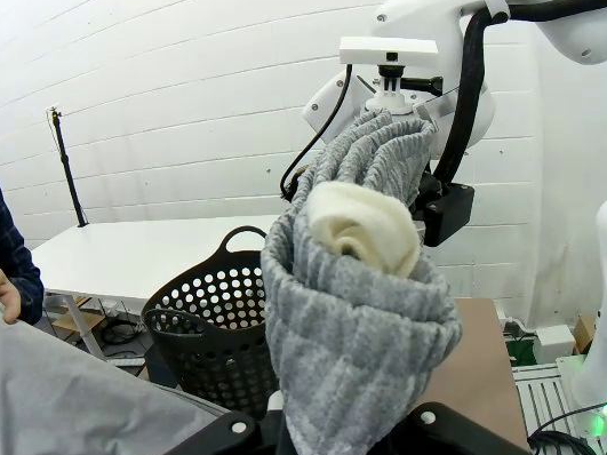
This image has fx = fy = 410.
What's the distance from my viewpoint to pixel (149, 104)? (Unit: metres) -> 1.843m
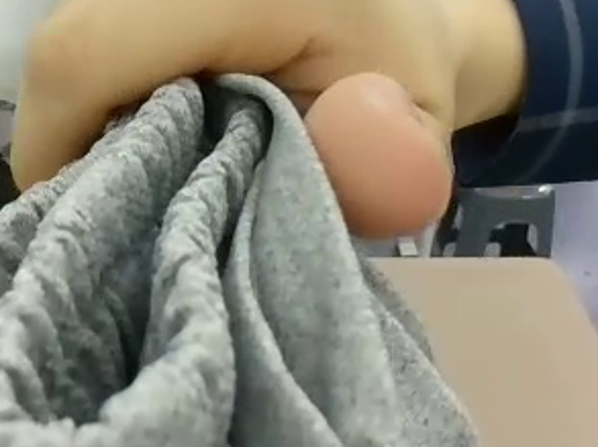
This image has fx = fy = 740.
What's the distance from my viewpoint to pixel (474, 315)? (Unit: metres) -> 0.784m
